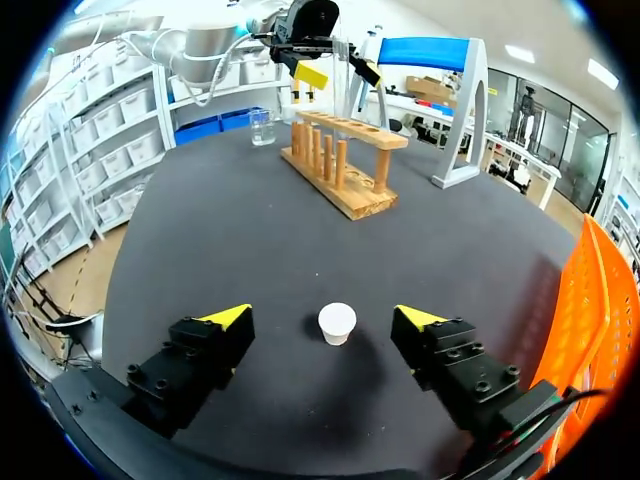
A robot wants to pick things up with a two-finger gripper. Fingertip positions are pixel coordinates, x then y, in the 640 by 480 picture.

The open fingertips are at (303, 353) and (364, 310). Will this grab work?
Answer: Yes

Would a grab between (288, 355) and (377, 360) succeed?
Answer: No

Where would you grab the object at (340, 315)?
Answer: [[302, 328], [368, 333]]

